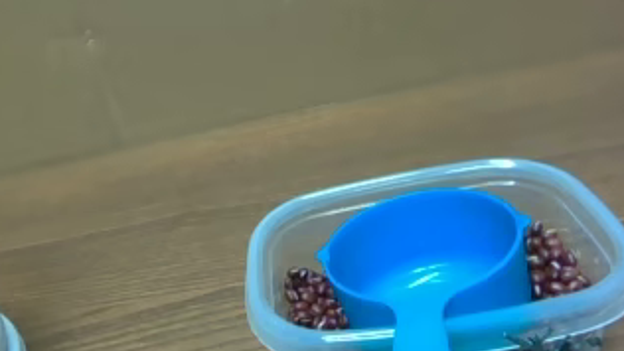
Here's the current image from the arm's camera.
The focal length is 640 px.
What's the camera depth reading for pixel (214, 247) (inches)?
About 17.8 inches
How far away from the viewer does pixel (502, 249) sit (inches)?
About 12.2 inches
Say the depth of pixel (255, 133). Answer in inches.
About 23.8 inches
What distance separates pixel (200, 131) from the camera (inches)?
About 24.7 inches
